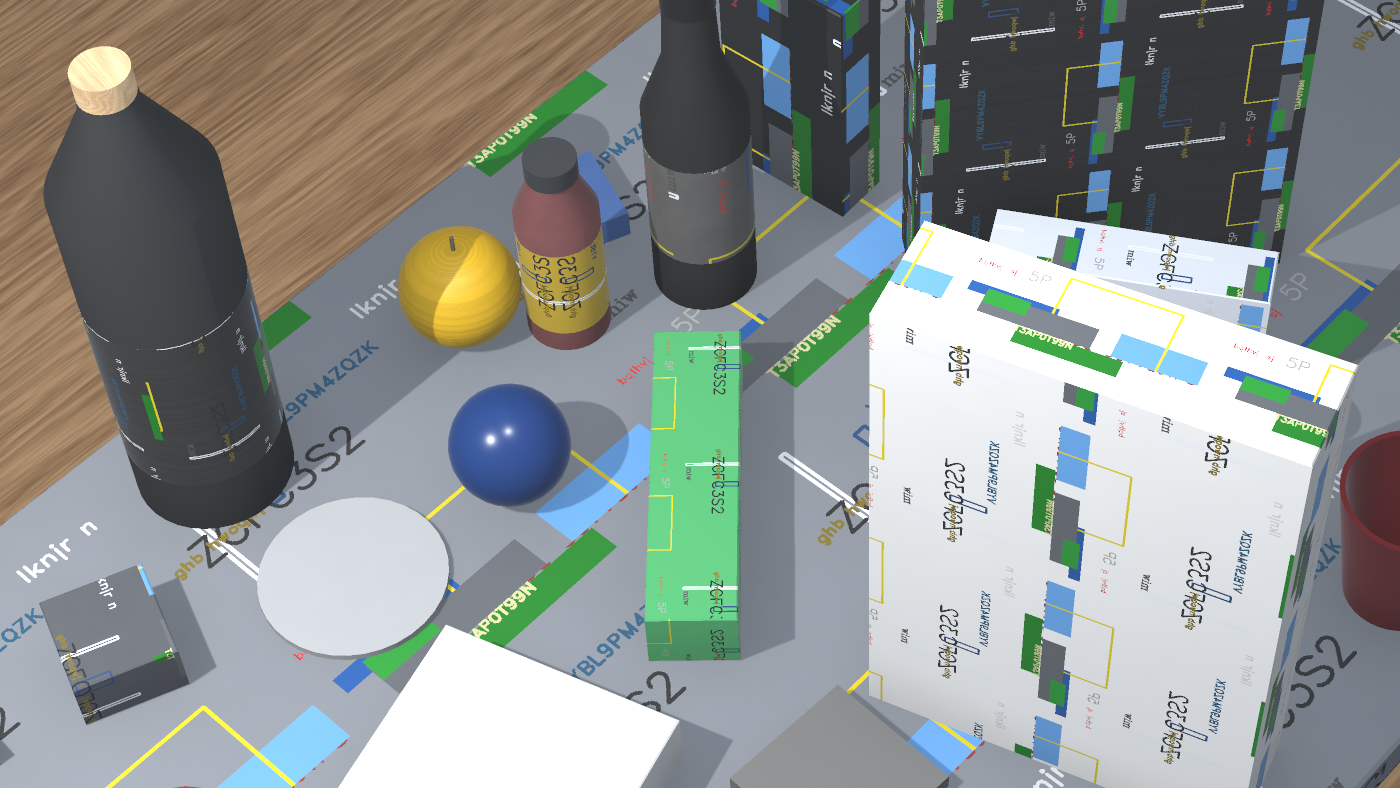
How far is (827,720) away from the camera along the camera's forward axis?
148.2cm

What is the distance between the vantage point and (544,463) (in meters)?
1.546

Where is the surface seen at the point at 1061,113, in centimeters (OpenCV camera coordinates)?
(19.3, -15.0, 154.7)

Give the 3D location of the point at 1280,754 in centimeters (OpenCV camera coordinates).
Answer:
(29.4, 18.2, 146.8)

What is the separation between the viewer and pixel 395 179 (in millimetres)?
2616

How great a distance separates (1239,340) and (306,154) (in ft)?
5.023

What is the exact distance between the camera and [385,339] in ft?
5.461

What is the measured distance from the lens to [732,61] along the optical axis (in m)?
1.678

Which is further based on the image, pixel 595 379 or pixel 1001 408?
pixel 595 379

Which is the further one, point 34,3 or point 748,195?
point 34,3

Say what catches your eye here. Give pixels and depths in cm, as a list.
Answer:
- box (1091,516): 129.4 cm

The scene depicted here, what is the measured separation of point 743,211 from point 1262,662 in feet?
1.449

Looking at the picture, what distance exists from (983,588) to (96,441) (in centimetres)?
124.7

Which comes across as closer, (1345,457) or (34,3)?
(1345,457)

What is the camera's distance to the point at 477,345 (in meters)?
1.642

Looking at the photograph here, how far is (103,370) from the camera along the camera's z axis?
4.935 feet

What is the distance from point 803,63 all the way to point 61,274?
112.4 cm

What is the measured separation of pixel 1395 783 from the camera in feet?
7.167
